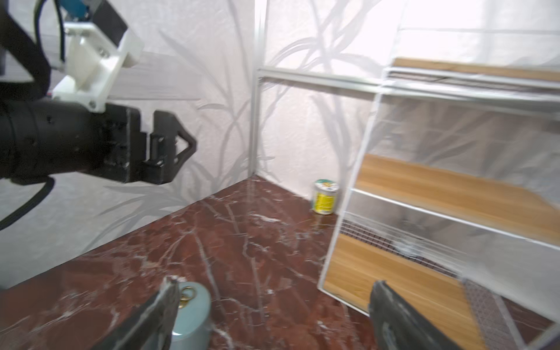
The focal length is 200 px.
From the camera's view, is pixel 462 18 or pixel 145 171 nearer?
pixel 145 171

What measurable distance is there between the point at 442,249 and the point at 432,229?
0.190ft

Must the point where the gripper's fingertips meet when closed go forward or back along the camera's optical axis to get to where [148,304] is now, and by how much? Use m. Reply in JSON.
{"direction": "back", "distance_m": 0.019}

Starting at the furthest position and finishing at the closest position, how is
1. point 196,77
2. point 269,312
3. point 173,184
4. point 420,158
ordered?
point 173,184 → point 196,77 → point 420,158 → point 269,312

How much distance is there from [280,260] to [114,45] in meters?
0.463

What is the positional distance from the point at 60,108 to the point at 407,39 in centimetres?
64.2

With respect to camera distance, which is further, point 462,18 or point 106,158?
point 462,18

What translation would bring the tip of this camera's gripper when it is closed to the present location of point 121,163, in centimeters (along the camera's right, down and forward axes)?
(-14.1, -6.2, 8.7)

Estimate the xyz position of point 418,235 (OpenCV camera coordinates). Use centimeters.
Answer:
(39.1, 14.8, 52.9)

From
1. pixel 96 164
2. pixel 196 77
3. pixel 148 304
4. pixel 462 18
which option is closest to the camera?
pixel 148 304

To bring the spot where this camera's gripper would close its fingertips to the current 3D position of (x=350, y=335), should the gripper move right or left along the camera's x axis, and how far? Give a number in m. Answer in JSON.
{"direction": "right", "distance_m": 0.141}

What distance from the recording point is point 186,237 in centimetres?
52.0

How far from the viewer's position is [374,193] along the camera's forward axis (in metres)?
0.312

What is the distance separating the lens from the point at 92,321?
1.109 feet

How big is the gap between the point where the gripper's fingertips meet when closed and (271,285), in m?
0.375

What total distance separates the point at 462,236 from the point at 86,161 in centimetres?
75.8

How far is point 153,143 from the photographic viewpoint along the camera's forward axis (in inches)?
7.68

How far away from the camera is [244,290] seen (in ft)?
1.356

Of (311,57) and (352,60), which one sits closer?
(352,60)

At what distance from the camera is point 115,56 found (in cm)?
18.9

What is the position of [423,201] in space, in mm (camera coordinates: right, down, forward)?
(223, 34, 292)

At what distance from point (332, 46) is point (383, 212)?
19.40 inches

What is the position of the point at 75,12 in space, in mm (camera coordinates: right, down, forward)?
(-176, -136, 174)

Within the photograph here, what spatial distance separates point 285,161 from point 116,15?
25.37 inches

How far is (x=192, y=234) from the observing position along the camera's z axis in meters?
0.533

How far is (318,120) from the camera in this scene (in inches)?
26.17

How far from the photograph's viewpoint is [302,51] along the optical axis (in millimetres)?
631
